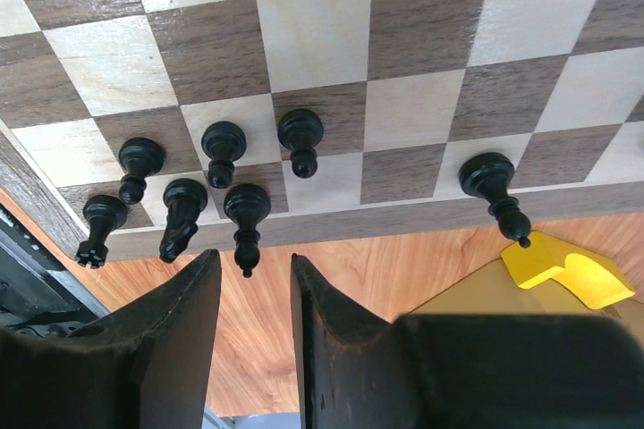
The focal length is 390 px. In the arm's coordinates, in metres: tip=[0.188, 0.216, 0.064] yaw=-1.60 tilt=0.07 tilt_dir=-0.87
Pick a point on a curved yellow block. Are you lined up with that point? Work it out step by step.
Curved yellow block: at (558, 261)
Spot straight below the gripper: (253, 258)
Offset right in the picture ≈ 0.167 m
Offset up in the picture ≈ -0.053 m
Picture right, in the arm's axes = (cos(yaw), sin(yaw)) = (cos(-1.60), sin(-1.60)) = (-0.029, -1.000)
Picture up, in the arm's axes = (-sin(yaw), cos(yaw)) = (1.000, -0.029)
Move = offset right * picture right + offset up * picture up = 0.167 * (-0.029, -1.000) + (-0.053) * (1.000, -0.029) = (-0.058, -0.165) m
Target = tip + move = (0.188, 0.216) + (-0.058, -0.165) = (0.130, 0.051) m
Distance to move = sqrt((-0.058)^2 + (-0.165)^2) = 0.175 m
Lined up (within 0.02 m)? 0.175 >= 0.02, so no
